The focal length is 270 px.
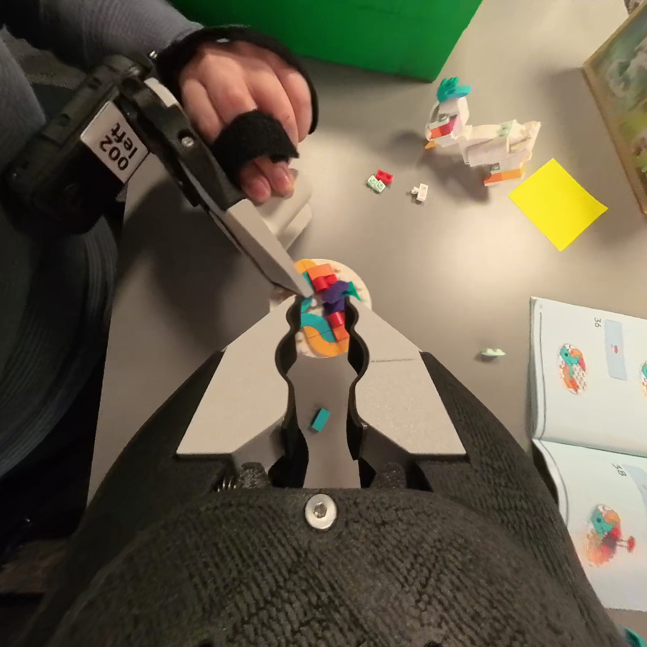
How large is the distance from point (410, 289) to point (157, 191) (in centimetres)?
23.9

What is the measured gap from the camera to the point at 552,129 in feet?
0.989

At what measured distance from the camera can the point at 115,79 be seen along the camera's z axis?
0.164 m

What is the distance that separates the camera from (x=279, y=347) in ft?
0.321

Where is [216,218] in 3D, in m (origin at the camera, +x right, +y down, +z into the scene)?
(-0.073, -0.072, 0.186)

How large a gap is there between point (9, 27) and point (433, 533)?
42.9 cm

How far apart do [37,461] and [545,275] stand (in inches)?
19.91

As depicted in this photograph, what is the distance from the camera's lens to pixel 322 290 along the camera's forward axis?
0.168m

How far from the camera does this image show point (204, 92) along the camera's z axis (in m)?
0.149

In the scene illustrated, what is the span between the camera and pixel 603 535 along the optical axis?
19.8 cm

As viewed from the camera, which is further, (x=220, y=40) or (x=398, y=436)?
(x=220, y=40)

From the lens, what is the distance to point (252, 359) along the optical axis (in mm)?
93

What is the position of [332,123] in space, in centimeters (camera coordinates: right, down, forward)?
(0.9, -19.9, 27.1)

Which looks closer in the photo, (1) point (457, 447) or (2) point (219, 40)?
(1) point (457, 447)

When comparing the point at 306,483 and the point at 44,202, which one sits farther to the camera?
the point at 306,483

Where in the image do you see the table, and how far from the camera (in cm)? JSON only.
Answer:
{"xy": [437, 280], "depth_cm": 25.1}

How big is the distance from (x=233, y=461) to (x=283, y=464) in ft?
0.529

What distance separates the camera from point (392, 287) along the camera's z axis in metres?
0.244
